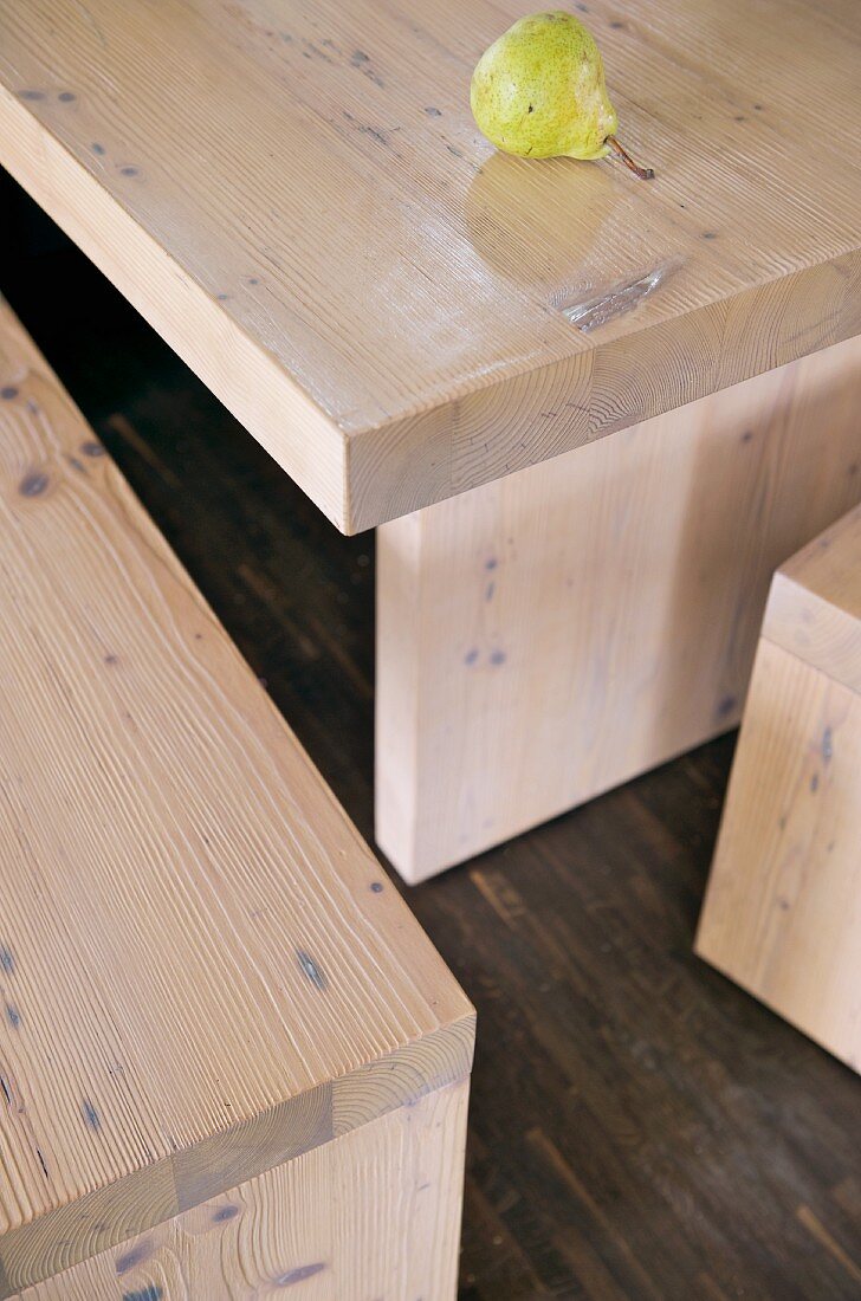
- Need the pear located at (546, 92)'s length. Tell me briefly.
- At its longest, the pear located at (546, 92) measures roughly 0.110 m.
- Let me know whether the pear located at (546, 92) exceeds 0.15 m in width. Reply YES or NO.
- NO
